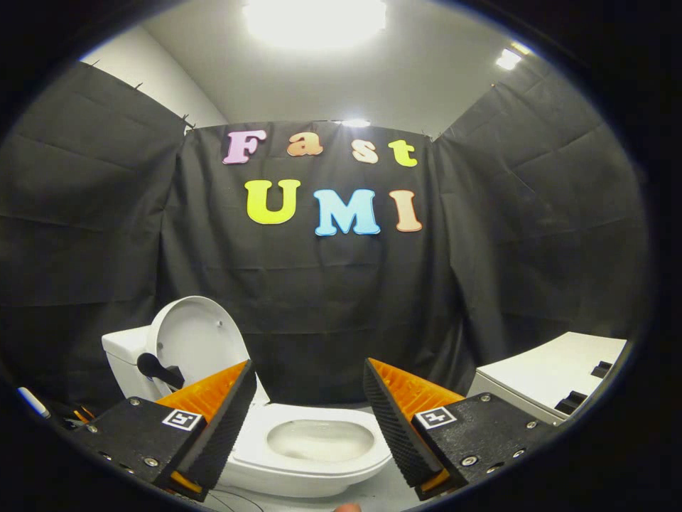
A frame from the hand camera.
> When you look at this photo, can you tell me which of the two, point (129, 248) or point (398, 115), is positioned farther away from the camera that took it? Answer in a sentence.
Point (398, 115) is farther.
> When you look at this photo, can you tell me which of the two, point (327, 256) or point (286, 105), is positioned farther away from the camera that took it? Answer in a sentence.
Point (286, 105) is farther.
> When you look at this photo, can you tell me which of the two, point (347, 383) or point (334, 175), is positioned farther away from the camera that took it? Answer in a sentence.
Point (334, 175) is farther.
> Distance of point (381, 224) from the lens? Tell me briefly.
Around 1.32 metres.
